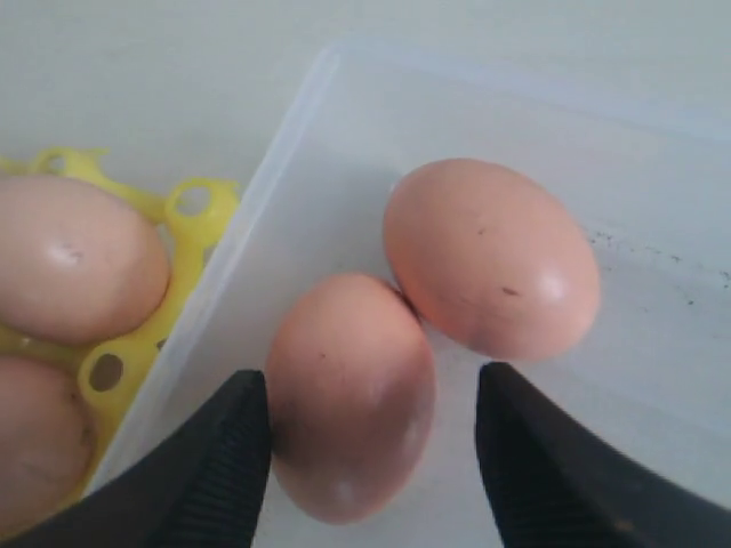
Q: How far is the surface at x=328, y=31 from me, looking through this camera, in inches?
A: It's about 8 in away.
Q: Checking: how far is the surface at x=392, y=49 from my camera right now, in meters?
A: That's 0.20 m.
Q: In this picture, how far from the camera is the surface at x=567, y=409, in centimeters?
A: I'd estimate 15 cm.
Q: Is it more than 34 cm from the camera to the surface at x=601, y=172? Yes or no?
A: no
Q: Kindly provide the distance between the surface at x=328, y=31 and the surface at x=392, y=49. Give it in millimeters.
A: Roughly 27 mm in a straight line.
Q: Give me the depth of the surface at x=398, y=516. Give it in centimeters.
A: It's roughly 16 cm from the lens.
